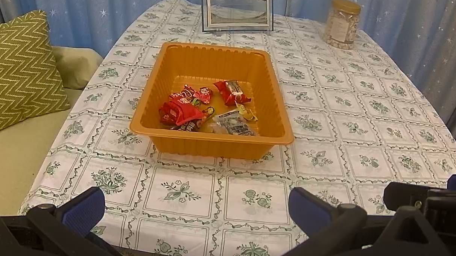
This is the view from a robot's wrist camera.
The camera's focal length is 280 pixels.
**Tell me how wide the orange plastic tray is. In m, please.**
about 0.22 m

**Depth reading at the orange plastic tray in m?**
about 0.57 m

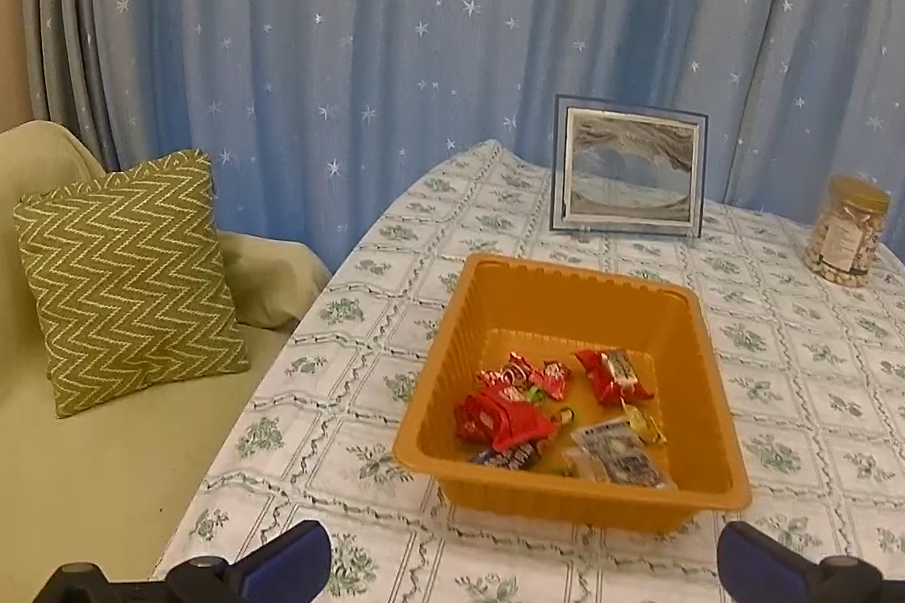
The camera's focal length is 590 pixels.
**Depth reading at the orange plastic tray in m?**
about 0.55 m

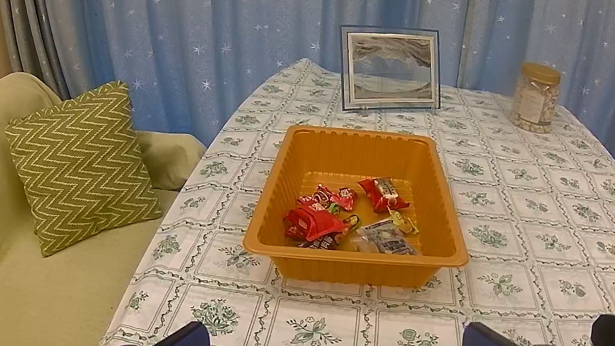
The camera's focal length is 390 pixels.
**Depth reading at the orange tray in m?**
about 0.57 m

